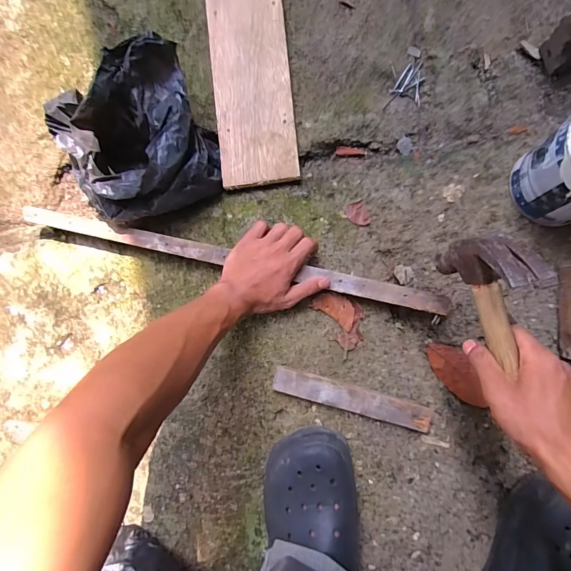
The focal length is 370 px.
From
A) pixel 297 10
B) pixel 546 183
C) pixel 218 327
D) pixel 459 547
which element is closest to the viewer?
pixel 218 327

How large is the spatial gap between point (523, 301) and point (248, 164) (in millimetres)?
418

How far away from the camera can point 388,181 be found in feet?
1.72

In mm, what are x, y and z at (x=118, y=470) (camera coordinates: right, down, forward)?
(-98, 108, 220)

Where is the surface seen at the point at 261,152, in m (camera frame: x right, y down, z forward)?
(-0.034, -0.189, 0.531)

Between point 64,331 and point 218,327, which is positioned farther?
point 64,331

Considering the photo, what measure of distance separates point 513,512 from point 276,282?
40.7cm

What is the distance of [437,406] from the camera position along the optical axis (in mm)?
500

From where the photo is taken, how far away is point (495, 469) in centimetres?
50.1

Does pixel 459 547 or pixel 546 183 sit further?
pixel 459 547

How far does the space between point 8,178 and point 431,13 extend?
67.7 cm

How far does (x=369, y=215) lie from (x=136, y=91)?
350 mm

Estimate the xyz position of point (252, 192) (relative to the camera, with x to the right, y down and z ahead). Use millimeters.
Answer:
(-48, -136, 548)

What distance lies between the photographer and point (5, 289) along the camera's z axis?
573 millimetres

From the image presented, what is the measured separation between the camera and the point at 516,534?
446mm

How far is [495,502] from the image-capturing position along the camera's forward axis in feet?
1.61

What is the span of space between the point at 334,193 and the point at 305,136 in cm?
9.3

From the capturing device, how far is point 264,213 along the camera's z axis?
21.27 inches

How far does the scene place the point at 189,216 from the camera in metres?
0.55

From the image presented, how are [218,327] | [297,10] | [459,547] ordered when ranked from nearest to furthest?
[218,327]
[459,547]
[297,10]

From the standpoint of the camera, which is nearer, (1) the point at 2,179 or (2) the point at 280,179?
(2) the point at 280,179

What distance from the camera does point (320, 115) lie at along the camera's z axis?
540mm

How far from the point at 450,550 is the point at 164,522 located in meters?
0.39
